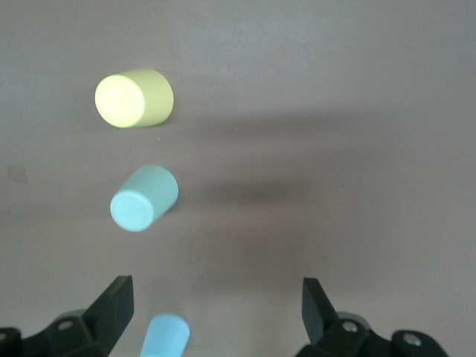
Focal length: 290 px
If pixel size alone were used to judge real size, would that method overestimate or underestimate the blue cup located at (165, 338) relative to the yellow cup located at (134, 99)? Underestimate
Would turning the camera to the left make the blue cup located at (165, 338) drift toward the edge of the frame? No
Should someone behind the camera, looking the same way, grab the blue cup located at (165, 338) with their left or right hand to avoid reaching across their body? Left
